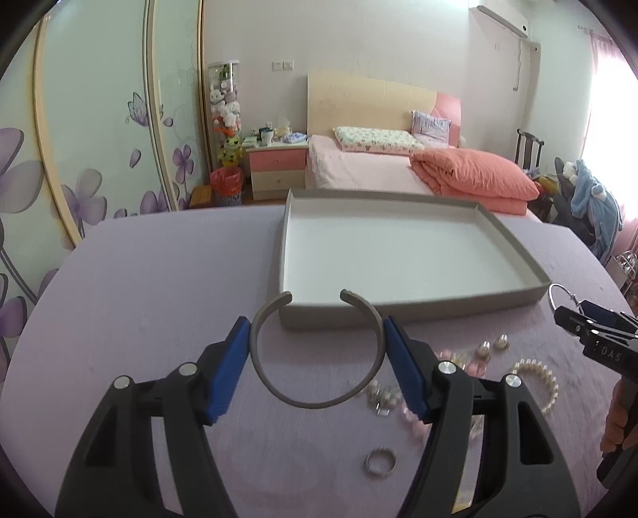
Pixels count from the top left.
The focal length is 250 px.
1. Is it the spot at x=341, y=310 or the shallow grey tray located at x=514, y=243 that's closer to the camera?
spot at x=341, y=310
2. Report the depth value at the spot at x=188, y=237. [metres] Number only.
0.300
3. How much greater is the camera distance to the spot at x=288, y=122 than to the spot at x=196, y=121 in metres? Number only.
0.282
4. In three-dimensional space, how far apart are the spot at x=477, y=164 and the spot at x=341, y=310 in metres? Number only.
1.255
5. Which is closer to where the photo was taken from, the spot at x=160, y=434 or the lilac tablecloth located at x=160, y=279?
spot at x=160, y=434
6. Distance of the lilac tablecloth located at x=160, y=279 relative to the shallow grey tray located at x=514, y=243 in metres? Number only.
0.471
